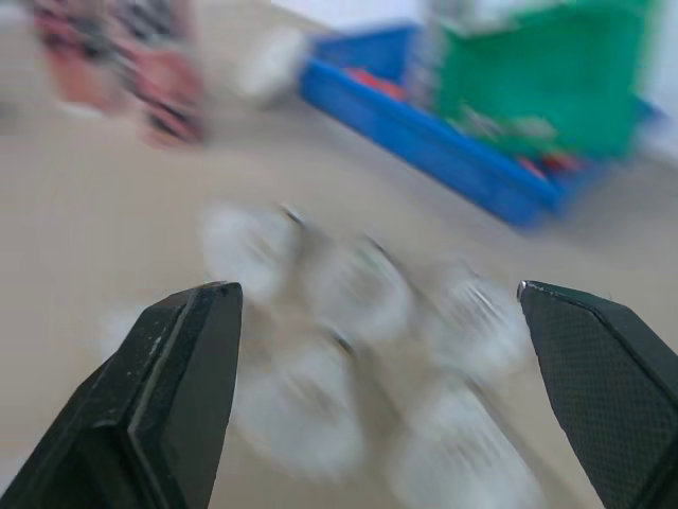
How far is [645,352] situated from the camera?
66 millimetres

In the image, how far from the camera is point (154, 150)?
38.7cm

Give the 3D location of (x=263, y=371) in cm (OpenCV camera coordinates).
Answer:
(-4.3, 6.5, 23.4)

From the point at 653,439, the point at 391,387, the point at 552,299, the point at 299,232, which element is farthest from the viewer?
the point at 299,232

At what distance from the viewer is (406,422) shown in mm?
219

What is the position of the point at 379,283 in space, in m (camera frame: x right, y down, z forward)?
(0.027, 0.019, 0.285)

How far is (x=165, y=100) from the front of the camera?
38.8cm

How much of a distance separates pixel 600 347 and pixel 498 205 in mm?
306

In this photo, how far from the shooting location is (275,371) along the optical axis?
23.5cm

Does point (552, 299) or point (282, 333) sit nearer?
point (552, 299)

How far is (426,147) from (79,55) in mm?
352

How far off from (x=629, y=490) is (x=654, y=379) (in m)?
0.018

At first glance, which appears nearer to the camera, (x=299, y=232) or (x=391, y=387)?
(x=391, y=387)

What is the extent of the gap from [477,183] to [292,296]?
7.57 inches

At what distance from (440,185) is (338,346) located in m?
0.213

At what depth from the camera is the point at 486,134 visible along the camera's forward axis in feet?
1.407

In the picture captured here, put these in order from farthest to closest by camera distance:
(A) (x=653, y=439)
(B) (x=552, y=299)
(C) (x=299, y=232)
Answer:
(C) (x=299, y=232)
(B) (x=552, y=299)
(A) (x=653, y=439)

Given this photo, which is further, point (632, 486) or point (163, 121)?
point (163, 121)

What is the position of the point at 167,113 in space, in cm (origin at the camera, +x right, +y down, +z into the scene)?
(-16.5, -13.5, 39.7)

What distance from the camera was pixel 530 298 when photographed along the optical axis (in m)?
0.098

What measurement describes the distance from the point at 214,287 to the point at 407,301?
0.684 feet

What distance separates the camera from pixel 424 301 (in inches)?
11.02

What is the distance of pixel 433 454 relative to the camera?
0.676 ft
